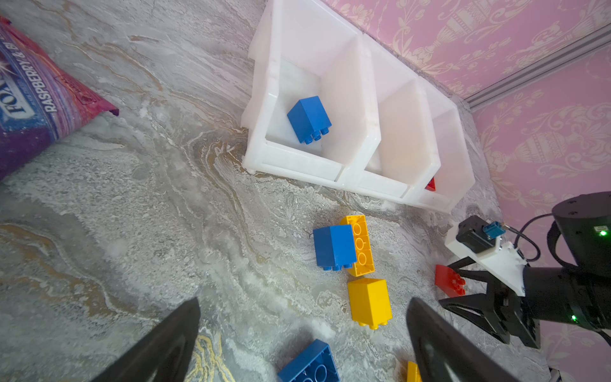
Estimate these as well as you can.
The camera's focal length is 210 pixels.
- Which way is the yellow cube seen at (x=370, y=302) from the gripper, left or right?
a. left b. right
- b. right
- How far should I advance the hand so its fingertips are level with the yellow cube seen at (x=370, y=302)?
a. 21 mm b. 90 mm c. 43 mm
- b. 90 mm
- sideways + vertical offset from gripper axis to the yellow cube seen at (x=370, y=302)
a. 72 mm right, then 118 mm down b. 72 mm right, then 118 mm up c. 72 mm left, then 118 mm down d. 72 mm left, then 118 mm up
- a. 72 mm right, then 118 mm down
